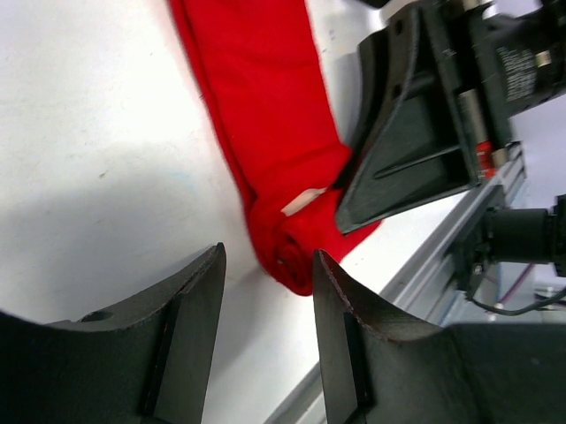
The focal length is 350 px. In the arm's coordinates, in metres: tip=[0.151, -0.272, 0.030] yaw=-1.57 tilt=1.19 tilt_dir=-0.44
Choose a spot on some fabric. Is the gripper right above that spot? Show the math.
Fabric: at (252, 55)
Spot straight below the gripper: (236, 254)
Error right in the image: about -0.003 m
Error up in the image: about 0.094 m
Image right, in the arm's axes = (cos(yaw), sin(yaw)) = (cos(-1.57), sin(-1.57)) = (0.001, -1.000)
Image up, in the arm's axes = (-sin(yaw), cos(yaw)) = (1.000, 0.001)
Move = error right * image right + error up * image up = -0.003 * (0.001, -1.000) + 0.094 * (1.000, 0.001) = (0.094, 0.003) m
Goal = tip + move = (0.151, -0.272) + (0.094, 0.003) = (0.245, -0.269) m
Length of the move = sqrt(0.094^2 + 0.003^2) = 0.094 m
Lined up (within 0.02 m)? 0.094 >= 0.02, so no
